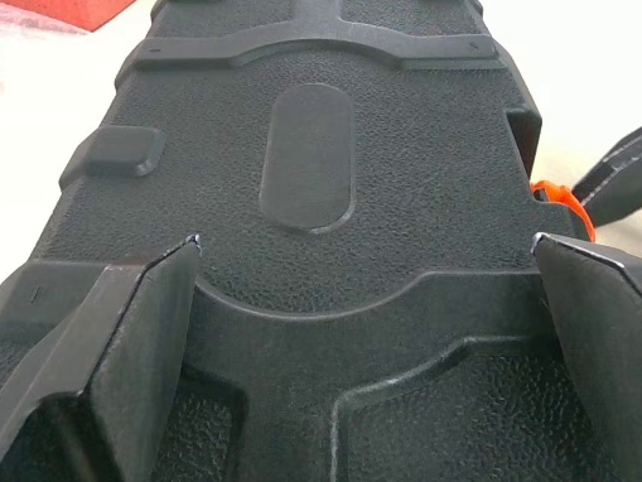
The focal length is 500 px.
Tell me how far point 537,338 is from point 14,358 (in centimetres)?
9.7

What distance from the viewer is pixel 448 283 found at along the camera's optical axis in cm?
9.6

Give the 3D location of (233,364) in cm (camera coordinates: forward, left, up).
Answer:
(8.9, 1.5, -2.2)

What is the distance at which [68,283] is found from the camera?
98mm

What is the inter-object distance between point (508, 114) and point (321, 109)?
5.0 centimetres

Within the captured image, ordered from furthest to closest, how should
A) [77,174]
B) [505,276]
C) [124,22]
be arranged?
[124,22]
[77,174]
[505,276]

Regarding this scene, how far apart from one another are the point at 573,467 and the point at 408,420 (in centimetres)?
2.8

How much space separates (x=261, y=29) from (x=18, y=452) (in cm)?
13.4

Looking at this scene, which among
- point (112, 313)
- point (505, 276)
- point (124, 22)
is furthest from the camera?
point (124, 22)

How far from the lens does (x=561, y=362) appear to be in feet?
0.294

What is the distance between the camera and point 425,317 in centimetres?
9.2

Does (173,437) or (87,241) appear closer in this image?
(173,437)

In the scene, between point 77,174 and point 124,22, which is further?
point 124,22

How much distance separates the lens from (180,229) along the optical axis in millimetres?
110

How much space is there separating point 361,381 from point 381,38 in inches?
4.15

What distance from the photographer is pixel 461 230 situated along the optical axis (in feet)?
0.349

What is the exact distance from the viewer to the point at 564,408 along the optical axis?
86mm

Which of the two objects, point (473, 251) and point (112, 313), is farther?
point (473, 251)

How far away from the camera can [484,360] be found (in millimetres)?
90

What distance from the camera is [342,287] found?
0.324 feet

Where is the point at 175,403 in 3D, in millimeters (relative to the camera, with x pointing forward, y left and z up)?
(87, 25, -28)

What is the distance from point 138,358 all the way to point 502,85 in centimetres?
11.8

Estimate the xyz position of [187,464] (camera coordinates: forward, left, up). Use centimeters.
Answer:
(7.9, 2.1, -3.5)
